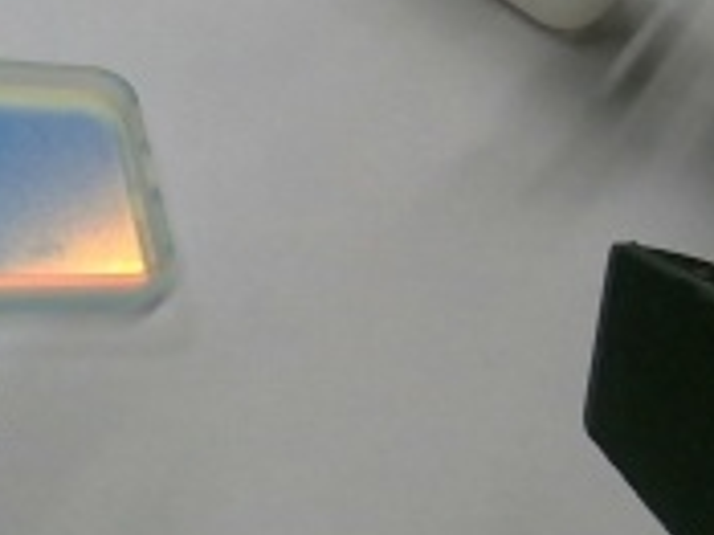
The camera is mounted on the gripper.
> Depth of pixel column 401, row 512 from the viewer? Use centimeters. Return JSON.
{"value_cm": 20.9}
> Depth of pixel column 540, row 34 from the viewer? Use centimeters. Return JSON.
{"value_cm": 36.2}
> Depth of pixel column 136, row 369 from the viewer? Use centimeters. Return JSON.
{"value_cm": 19.9}
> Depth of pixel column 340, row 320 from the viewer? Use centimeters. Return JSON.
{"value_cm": 23.5}
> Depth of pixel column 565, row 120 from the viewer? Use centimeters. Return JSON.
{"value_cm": 33.4}
